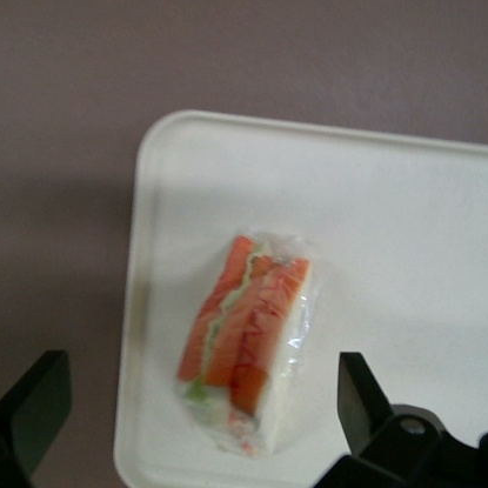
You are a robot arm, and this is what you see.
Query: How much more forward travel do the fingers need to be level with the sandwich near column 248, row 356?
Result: Roughly 0.048 meters.
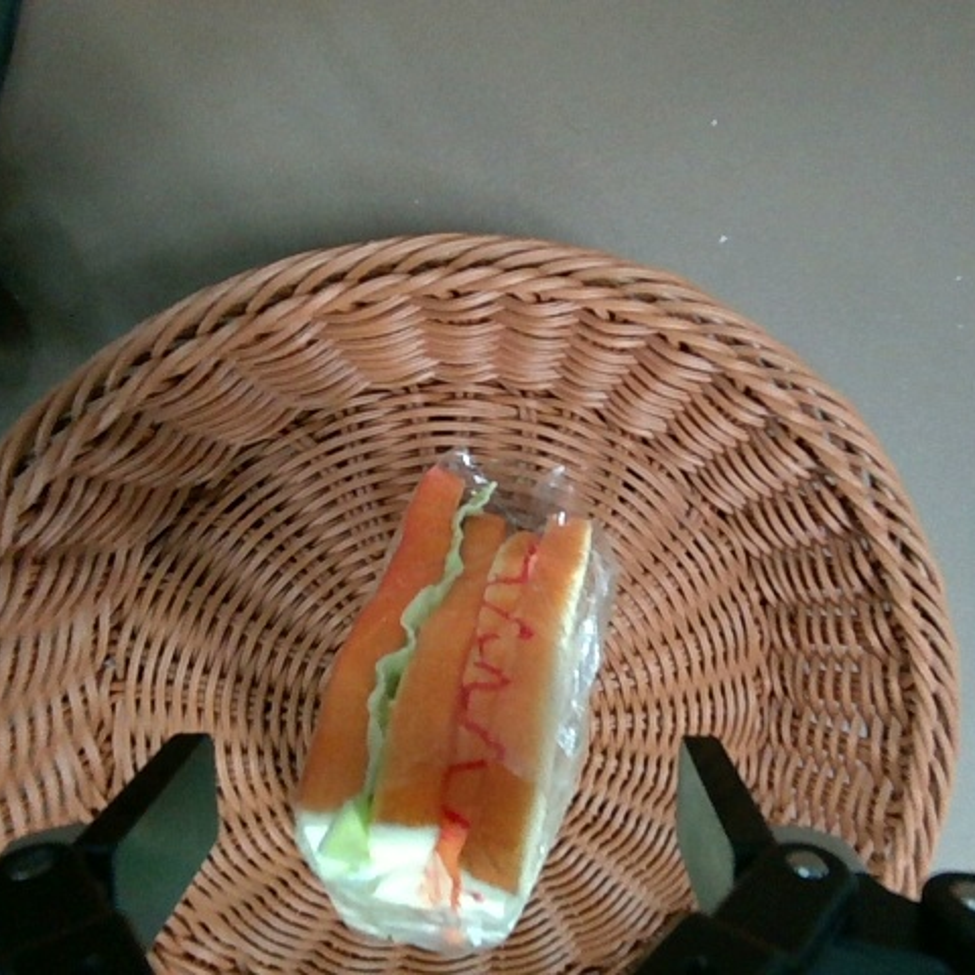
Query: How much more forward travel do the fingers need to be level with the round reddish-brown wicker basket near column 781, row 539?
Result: Roughly 0.089 meters.
